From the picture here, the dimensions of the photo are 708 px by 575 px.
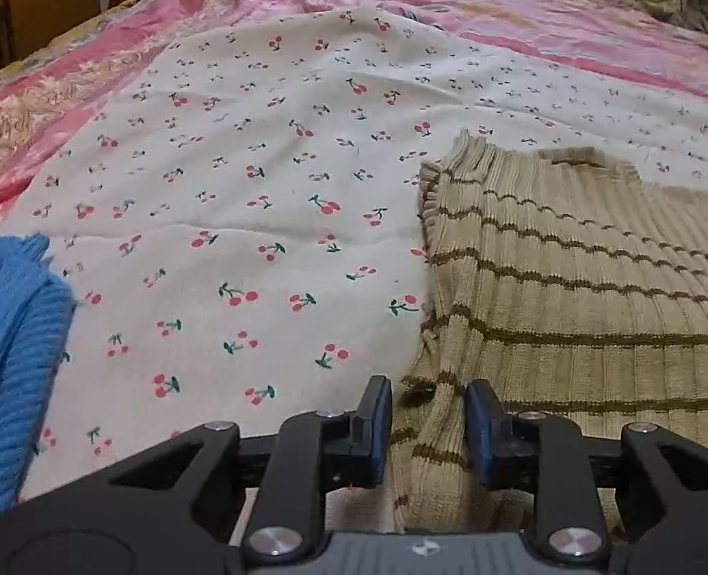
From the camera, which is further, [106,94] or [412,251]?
[106,94]

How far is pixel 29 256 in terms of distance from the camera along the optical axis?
0.23 meters

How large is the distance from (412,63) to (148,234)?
0.33 m

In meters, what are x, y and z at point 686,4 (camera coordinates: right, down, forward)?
(1.318, -1.168, 1.520)

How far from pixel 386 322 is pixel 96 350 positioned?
5.13 inches

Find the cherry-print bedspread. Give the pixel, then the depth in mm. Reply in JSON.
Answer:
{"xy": [256, 180], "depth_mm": 298}

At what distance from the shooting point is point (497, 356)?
173 millimetres

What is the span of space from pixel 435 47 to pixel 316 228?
33.3cm

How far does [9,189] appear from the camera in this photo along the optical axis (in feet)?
1.00

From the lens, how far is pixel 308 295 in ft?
0.75

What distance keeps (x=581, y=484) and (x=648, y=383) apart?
0.11 metres

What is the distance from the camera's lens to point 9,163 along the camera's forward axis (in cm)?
33.9

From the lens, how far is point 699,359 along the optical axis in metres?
0.16

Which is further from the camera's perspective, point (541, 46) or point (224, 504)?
point (541, 46)

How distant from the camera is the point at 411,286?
0.747ft

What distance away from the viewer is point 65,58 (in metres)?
0.50

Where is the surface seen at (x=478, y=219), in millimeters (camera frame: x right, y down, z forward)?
(54, -30, 217)

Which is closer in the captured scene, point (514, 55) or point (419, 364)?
point (419, 364)
